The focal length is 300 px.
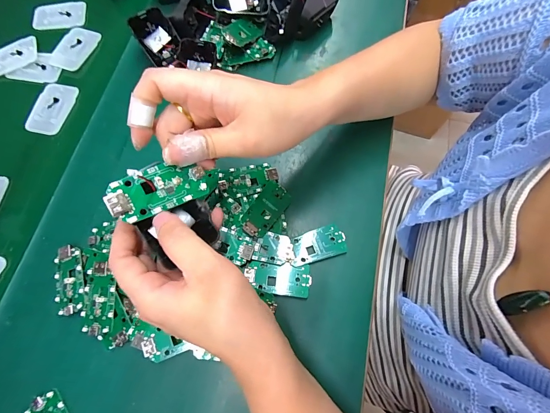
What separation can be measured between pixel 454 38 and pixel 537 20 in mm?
60

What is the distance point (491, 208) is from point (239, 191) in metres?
0.22

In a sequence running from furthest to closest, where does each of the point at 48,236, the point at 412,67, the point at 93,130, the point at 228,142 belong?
the point at 93,130 → the point at 48,236 → the point at 412,67 → the point at 228,142

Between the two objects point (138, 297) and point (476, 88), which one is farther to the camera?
point (476, 88)

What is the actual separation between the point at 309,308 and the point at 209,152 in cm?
17.2

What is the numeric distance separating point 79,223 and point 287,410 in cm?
27.0

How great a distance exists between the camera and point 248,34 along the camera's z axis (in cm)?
37.1

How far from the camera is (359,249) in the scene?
297mm

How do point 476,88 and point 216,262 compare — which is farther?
point 476,88

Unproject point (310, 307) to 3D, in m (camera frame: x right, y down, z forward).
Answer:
(0.034, 0.095, 0.281)

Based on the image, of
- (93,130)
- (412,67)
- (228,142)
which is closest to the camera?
(228,142)

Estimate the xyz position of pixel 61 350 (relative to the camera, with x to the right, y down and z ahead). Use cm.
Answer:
(-19.2, 13.0, 27.0)

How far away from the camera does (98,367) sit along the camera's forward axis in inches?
10.52

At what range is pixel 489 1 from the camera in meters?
0.24

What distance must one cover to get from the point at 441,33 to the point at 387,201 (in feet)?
0.60

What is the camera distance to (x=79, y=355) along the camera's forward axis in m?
0.27

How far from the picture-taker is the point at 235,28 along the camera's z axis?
0.36 m

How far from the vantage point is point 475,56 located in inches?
9.83

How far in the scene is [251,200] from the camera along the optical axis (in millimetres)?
315

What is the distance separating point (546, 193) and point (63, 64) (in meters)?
0.50

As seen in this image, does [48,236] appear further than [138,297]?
Yes

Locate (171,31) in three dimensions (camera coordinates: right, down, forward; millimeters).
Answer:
(-126, -212, 363)

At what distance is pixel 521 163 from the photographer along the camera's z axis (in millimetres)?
192
